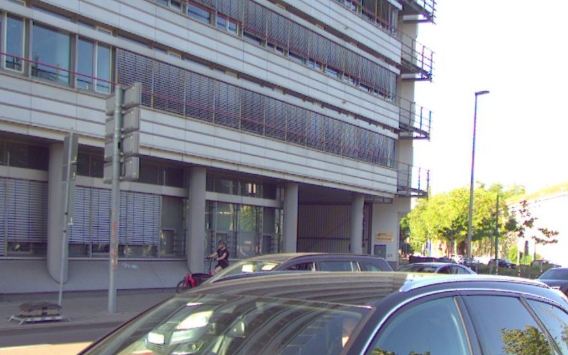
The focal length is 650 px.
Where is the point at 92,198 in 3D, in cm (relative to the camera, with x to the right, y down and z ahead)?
(-597, 59, 1989)

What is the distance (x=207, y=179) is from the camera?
971 inches

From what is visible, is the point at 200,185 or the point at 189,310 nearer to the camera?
the point at 189,310

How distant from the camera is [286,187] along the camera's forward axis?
92.1 feet

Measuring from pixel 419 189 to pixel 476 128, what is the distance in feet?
26.3

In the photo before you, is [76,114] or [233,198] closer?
[76,114]

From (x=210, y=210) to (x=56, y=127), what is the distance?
858 centimetres

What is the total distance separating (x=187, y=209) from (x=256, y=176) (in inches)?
170

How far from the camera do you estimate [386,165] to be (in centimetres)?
3407

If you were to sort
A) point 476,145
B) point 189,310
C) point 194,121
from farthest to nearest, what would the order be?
point 476,145, point 194,121, point 189,310

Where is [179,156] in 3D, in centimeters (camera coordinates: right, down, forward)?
(-349, -70, 2163)

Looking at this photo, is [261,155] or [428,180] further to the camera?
[428,180]

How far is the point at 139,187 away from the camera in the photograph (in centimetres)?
2144

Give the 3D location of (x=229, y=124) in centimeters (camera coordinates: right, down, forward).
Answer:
(-200, -180, 2362)

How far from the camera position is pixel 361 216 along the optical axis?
32.9m

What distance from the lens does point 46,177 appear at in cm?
1839

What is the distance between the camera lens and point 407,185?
36.6 metres

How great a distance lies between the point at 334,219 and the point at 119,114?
25119 mm

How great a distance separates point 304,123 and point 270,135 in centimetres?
266

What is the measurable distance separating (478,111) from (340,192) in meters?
7.45

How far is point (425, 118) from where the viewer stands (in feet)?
126

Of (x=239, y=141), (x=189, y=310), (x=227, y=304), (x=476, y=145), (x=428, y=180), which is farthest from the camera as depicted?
(x=428, y=180)

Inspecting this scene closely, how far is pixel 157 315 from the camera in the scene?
3157 millimetres
